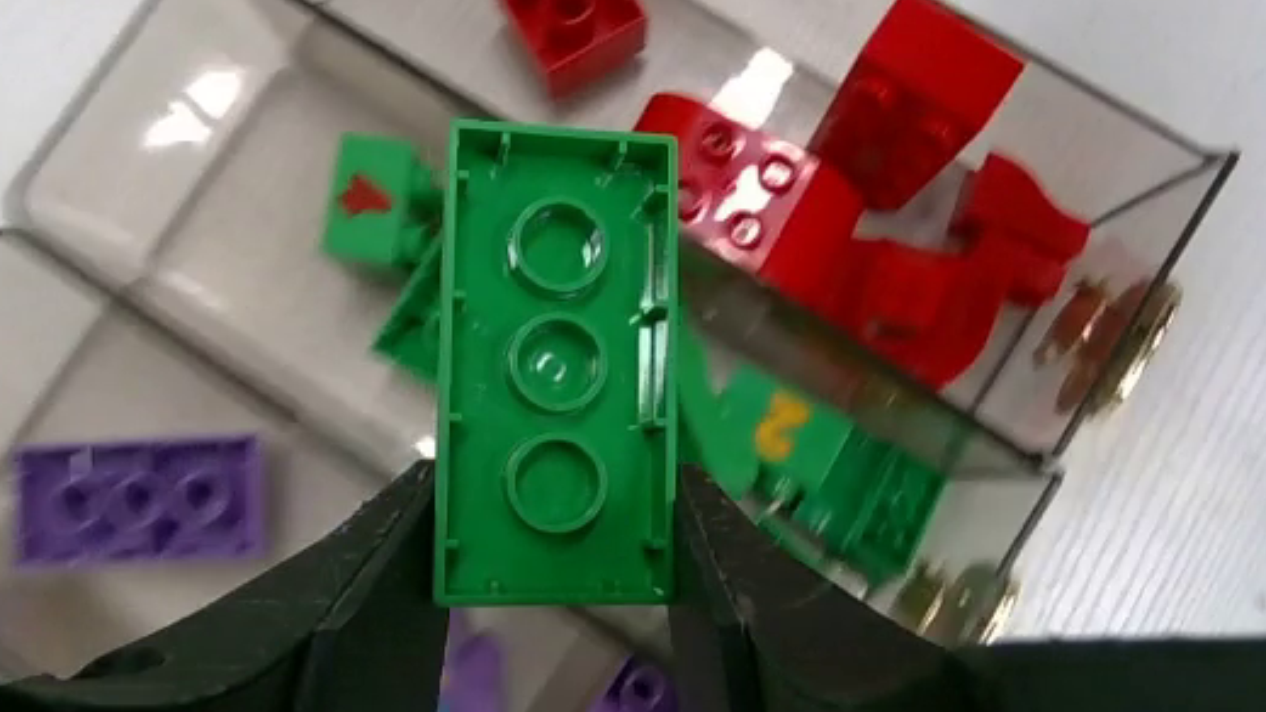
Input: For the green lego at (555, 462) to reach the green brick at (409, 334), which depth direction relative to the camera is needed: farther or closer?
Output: farther
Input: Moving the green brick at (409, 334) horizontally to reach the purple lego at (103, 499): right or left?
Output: left
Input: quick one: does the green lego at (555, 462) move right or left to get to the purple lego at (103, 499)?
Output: left
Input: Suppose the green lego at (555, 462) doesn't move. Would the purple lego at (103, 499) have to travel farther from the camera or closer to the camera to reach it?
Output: closer
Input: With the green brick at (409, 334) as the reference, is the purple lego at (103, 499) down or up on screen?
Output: down
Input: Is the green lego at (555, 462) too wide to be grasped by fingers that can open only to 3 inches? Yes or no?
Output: no
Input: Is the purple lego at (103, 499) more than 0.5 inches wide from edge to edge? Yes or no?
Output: yes
